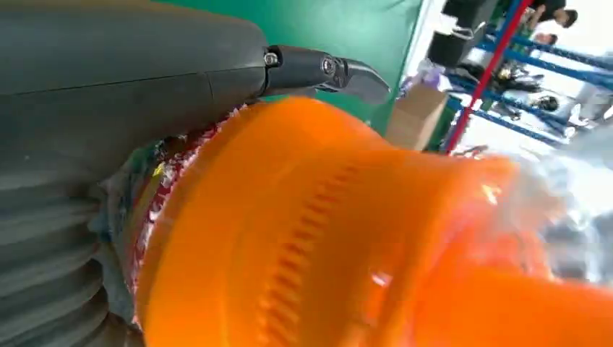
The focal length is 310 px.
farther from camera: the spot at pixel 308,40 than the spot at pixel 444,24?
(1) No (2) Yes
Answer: 1
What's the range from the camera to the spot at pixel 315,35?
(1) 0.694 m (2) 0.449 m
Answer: 2
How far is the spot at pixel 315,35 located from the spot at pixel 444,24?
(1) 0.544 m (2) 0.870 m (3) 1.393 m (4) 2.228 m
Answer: 1
